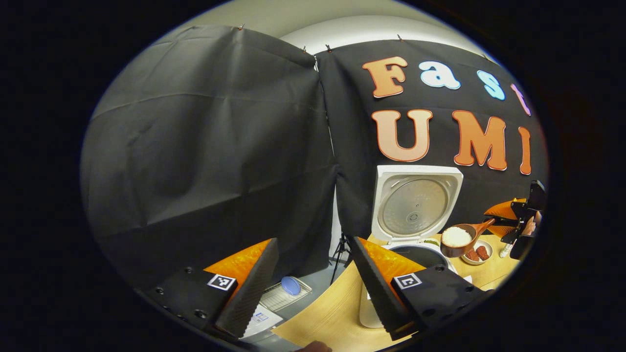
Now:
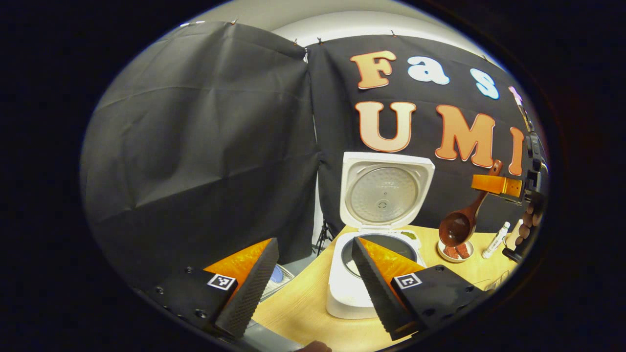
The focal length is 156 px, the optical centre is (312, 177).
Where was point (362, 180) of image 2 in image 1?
[396, 194]
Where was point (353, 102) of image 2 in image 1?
[369, 111]
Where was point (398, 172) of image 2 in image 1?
[430, 183]
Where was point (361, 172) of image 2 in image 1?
[395, 186]
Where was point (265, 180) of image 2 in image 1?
[285, 194]
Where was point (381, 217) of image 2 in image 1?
[411, 229]
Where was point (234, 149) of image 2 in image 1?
[253, 163]
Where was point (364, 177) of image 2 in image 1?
[397, 191]
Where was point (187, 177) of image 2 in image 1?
[203, 193]
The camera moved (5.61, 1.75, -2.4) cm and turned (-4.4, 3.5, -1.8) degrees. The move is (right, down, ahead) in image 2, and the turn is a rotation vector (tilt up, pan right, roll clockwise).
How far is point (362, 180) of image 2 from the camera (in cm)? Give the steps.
Same point in image 1: (396, 194)
Lens distortion: too large to triangulate
Depth by eye ≈ 38.0 cm
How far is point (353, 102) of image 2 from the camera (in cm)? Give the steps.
Same point in image 1: (369, 111)
Lens distortion: too large to triangulate
Depth by eye ≈ 83.2 cm
